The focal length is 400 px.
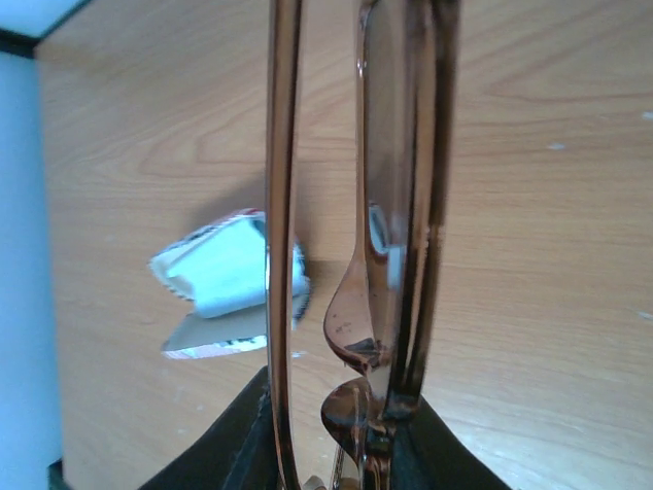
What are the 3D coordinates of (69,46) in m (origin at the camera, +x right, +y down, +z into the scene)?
(-0.347, -0.268, 0.535)

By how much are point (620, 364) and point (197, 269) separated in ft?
0.953

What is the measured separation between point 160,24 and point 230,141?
16.5cm

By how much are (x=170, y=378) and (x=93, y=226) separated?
0.239 m

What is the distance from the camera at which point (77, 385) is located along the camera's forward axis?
1.993ft

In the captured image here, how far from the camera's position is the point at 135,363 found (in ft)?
1.570

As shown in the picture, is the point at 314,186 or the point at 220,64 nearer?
the point at 314,186

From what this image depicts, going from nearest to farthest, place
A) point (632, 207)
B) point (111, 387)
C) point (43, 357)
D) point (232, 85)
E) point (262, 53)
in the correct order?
1. point (632, 207)
2. point (262, 53)
3. point (232, 85)
4. point (111, 387)
5. point (43, 357)

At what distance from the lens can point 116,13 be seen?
1.464ft

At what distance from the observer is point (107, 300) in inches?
20.30

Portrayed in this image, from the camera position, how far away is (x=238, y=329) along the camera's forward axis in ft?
0.932

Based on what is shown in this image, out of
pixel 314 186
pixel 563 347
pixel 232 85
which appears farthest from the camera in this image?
pixel 232 85

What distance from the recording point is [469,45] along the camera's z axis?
0.210 meters

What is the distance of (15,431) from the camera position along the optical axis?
0.675m

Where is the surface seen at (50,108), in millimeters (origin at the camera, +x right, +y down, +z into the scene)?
(-414, -205, 596)

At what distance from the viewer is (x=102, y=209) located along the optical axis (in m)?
0.505

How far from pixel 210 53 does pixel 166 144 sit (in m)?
0.104

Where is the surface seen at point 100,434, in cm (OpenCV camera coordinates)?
(-31.9, 26.8, 56.3)

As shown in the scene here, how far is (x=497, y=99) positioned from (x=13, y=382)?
2.710 feet

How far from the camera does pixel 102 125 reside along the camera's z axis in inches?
19.18

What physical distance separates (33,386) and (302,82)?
73.0 cm

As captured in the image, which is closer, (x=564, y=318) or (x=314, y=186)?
(x=564, y=318)
